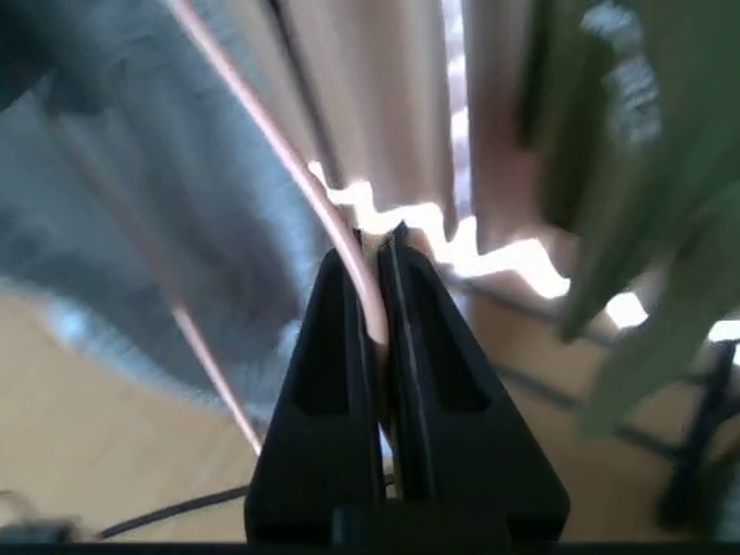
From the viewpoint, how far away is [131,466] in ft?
3.843

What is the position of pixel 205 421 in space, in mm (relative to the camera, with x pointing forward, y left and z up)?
(1181, 396, -346)

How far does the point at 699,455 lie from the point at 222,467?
3.092 feet

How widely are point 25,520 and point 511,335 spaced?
1235mm

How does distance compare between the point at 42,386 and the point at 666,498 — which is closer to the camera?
the point at 666,498

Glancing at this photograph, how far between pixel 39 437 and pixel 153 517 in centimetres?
41.9

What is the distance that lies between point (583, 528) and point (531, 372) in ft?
0.951

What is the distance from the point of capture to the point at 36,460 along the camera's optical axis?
1.228 metres

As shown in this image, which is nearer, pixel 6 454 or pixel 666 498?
pixel 666 498

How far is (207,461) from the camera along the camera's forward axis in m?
1.137

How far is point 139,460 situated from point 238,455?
0.858 feet

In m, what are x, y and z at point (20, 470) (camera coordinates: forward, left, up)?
(1.224, 0.900, -0.499)

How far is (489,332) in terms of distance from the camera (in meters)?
1.098

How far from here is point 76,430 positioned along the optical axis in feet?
4.067

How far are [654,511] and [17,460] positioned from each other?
4.768 feet

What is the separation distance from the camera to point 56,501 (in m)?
1.169

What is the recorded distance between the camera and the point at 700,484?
34.72 inches

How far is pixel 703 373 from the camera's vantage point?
38.42 inches

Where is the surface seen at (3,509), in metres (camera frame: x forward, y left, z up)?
(1.186, 0.917, -0.582)

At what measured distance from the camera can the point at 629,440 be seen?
3.157 feet

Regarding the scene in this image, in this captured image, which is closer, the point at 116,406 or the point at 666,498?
the point at 666,498
